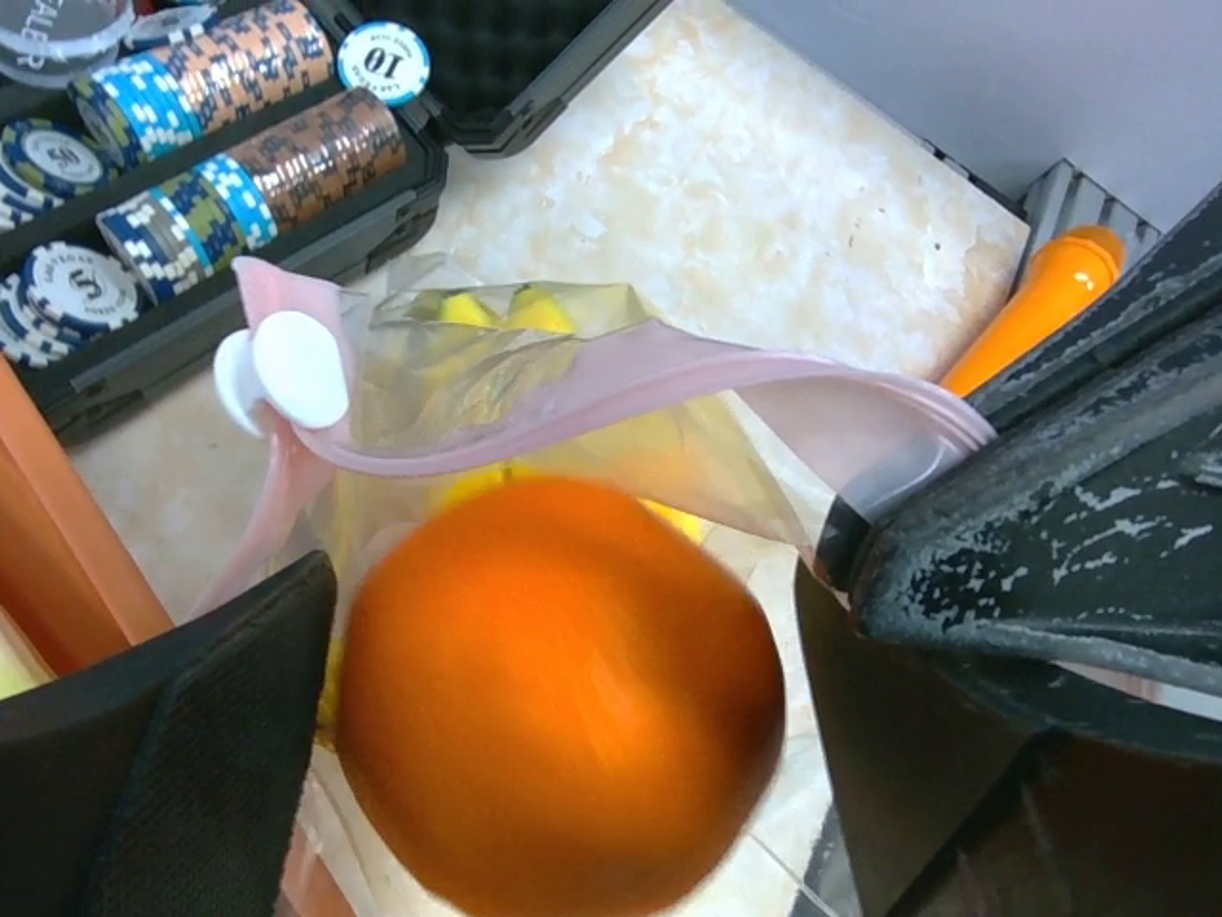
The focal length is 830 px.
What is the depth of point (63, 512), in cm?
17.3
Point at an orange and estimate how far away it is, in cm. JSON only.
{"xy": [560, 726], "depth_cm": 10.7}
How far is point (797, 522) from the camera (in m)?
0.10
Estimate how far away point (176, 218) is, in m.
0.30
